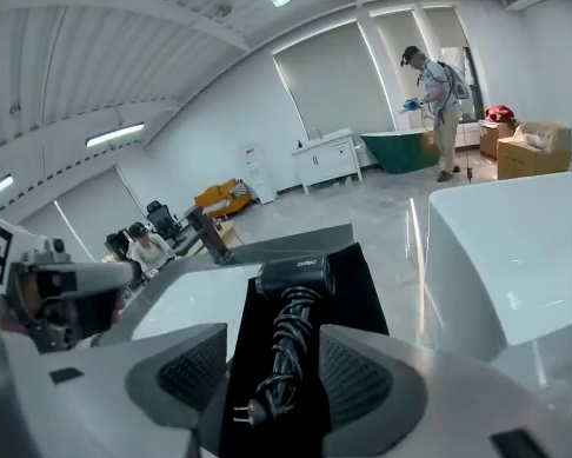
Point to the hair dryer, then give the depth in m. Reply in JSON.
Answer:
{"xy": [294, 274], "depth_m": 0.251}

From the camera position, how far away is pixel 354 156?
2646mm

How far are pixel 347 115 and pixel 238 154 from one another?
2.298 meters

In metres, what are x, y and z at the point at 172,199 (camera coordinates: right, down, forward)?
(-3.272, -0.889, 4.516)

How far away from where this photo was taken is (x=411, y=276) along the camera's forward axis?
104.9cm

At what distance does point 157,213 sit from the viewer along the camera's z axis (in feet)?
11.064

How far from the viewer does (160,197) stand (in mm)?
4330

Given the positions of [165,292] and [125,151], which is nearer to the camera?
[165,292]

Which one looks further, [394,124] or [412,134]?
[394,124]

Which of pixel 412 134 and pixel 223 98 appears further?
pixel 223 98

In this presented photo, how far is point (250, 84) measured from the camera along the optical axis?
280.1cm

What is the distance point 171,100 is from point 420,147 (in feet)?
15.247

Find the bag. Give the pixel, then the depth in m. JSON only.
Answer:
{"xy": [361, 285], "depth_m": 0.262}

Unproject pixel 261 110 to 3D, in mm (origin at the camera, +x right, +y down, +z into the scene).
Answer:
(-433, -2293, 3041)

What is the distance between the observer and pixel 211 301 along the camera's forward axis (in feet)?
1.505

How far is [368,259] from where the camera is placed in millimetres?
1339

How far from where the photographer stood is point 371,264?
1.288m

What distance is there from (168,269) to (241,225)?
2471 millimetres

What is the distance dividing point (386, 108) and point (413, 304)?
10.575ft
